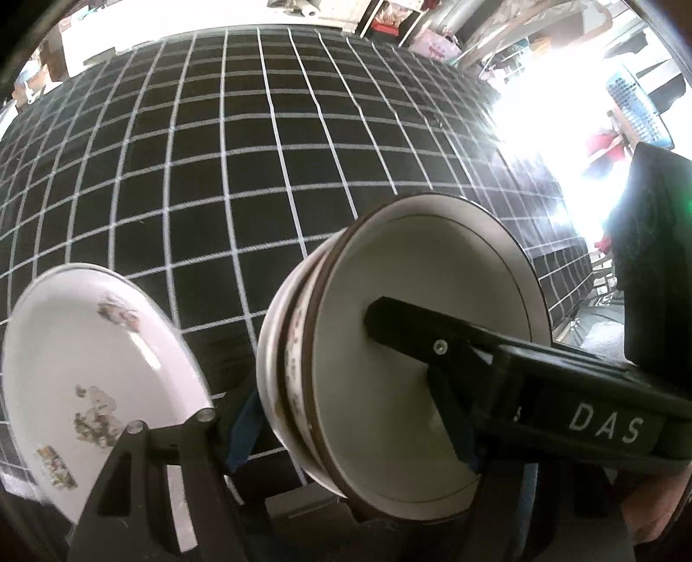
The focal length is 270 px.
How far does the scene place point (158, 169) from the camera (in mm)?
137

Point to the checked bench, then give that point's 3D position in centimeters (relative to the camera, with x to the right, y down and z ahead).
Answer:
[260,173], at (-6.2, -8.0, 16.4)

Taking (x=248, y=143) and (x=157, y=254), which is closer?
(x=157, y=254)

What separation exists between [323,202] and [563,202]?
49.4cm

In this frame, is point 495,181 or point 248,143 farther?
point 495,181

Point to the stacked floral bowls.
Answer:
(409,363)

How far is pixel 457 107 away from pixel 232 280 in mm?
382

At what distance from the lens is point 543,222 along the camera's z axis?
0.992ft

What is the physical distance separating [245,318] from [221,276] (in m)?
0.028

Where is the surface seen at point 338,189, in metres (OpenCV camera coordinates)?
(-0.008, -0.073, 0.183)

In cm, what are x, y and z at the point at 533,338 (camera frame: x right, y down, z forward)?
(9.6, 2.6, 11.3)

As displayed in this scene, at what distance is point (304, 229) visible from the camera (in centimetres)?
16.6

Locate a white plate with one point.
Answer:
[87,368]

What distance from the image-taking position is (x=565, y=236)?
1.090 feet

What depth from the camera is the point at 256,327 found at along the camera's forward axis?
0.460 ft

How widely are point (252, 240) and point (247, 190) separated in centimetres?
3.8

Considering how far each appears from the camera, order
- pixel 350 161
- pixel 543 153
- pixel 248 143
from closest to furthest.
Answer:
pixel 248 143, pixel 350 161, pixel 543 153

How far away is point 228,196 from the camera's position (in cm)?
15.2

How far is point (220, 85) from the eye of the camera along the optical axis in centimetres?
17.1

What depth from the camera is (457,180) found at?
0.788 ft
